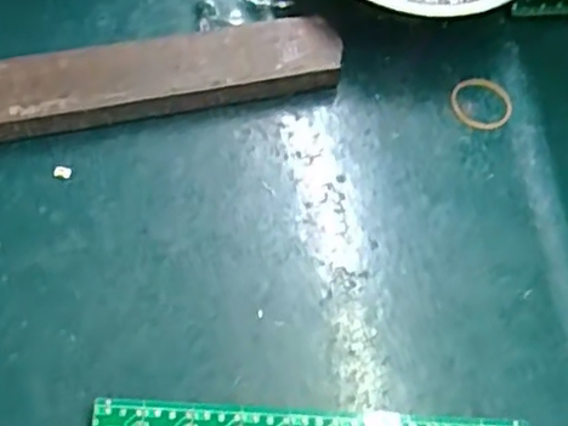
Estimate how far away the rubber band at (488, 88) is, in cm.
36.6
